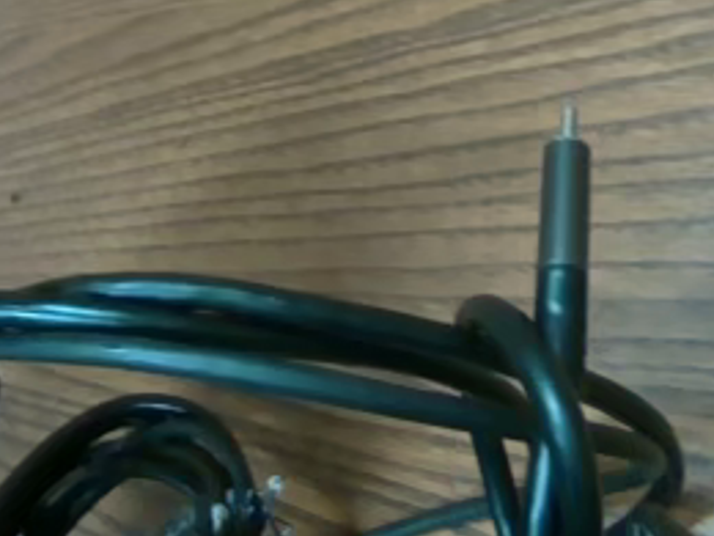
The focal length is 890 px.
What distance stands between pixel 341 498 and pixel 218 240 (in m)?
0.09

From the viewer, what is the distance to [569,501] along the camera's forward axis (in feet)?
0.32

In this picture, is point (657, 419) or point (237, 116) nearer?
point (657, 419)

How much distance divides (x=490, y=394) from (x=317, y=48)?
18.1cm

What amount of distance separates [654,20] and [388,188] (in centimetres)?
7.8

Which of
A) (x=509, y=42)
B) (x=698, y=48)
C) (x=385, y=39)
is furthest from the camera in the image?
(x=385, y=39)

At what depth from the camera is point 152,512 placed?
0.24 meters

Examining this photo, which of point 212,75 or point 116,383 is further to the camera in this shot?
point 212,75

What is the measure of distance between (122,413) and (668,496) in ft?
0.39

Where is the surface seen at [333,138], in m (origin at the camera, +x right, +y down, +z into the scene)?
(-0.006, -0.037, 0.252)

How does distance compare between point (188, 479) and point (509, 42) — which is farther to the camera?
point (509, 42)

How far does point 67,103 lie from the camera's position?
1.143ft

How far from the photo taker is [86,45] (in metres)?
0.36

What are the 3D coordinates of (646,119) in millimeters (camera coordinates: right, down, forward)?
(65, -33, 194)

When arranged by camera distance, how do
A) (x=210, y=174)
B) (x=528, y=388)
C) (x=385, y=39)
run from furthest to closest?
1. (x=210, y=174)
2. (x=385, y=39)
3. (x=528, y=388)

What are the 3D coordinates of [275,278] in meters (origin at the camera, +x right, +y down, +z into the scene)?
(-0.021, 0.003, 0.244)

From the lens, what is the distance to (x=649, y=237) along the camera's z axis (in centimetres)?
18.3

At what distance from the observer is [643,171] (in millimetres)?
190

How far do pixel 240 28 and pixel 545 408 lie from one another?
232mm

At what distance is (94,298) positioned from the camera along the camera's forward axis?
12.0 centimetres

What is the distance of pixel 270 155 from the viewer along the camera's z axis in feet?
0.87

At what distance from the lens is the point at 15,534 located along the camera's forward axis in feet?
0.67
